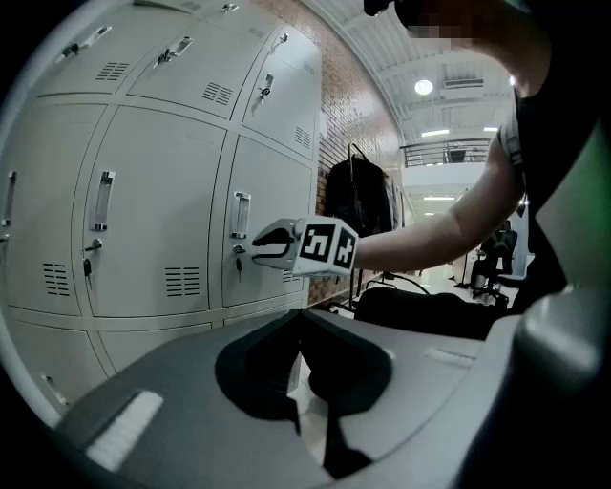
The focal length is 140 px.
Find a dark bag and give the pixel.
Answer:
(430, 309)

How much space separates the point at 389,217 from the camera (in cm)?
87.2
